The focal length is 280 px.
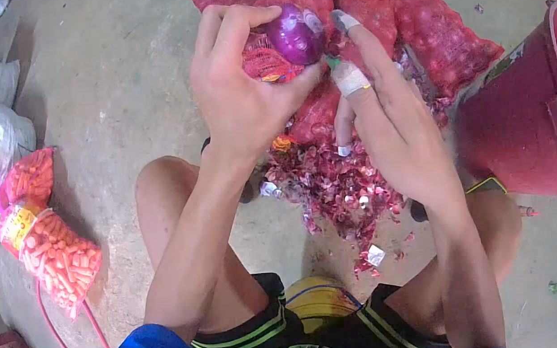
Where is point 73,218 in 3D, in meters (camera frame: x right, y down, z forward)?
(-0.847, 0.164, 0.911)

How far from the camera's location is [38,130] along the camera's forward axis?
97.6cm

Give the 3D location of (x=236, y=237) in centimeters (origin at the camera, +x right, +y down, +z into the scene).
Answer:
(-12.6, 19.2, 82.4)

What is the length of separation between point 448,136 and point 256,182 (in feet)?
2.132

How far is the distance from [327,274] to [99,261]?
32.59 inches

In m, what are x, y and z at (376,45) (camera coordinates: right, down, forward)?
(0.079, -0.104, 0.195)

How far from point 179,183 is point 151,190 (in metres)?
0.039

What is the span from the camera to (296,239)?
808 mm

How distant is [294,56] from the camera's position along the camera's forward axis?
8.81 inches

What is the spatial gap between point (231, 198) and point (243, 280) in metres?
0.193

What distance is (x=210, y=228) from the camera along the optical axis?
263 millimetres

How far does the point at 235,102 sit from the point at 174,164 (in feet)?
0.614

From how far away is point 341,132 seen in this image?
25.0 centimetres

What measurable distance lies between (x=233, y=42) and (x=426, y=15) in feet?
2.576

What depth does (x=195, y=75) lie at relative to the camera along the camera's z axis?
21.0cm

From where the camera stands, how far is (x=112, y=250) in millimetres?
877

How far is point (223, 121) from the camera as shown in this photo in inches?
9.02

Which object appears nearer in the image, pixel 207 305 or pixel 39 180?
pixel 207 305

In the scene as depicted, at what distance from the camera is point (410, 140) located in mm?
189
